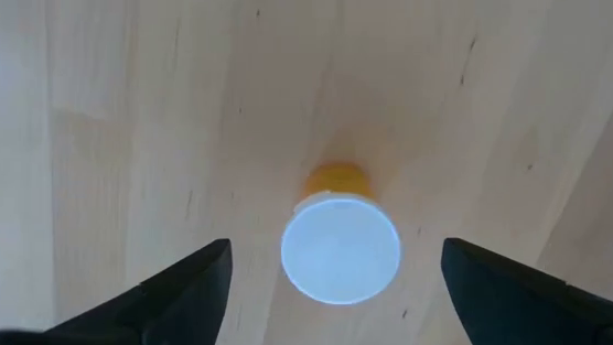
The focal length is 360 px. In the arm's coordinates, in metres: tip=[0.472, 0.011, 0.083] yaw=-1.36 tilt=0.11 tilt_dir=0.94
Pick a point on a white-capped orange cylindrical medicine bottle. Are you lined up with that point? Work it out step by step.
White-capped orange cylindrical medicine bottle: pixel (340, 239)
Where the gripper would land: (329, 230)
Offset right in the image ≈ 0.004 m
Offset up in the image ≈ -0.003 m
Image right, in the arm's axes = (cos(yaw), sin(yaw)) = (cos(-1.36), sin(-1.36)) = (0.209, -0.978)
Image up, in the arm's axes = (-sin(yaw), cos(yaw)) = (0.978, 0.209)
Move = offset right × image right + offset up × image up = 0.004 × (0.209, -0.978) + (-0.003) × (0.978, 0.209) = (-0.002, -0.005) m
New position = tip + move = (0.472, 0.011) + (-0.002, -0.005) = (0.470, 0.006) m
Length of the move = √((-0.002)² + (-0.005)²) = 0.005 m
Lined up (within 0.02 m)? 0.005 < 0.02, so yes
